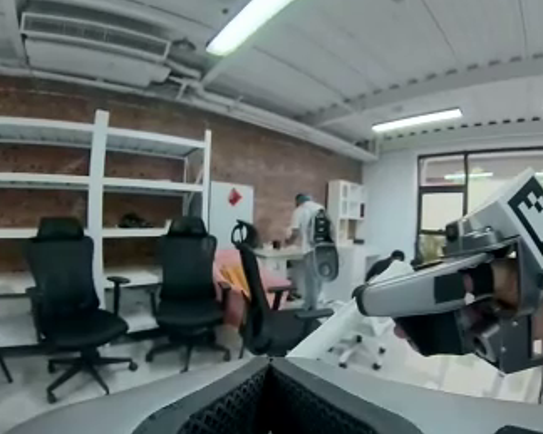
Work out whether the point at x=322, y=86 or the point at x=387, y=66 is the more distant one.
point at x=322, y=86
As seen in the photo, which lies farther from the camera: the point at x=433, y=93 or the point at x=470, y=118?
point at x=470, y=118
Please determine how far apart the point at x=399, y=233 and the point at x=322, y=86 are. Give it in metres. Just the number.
3.2
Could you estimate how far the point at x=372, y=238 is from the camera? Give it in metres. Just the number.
5.0
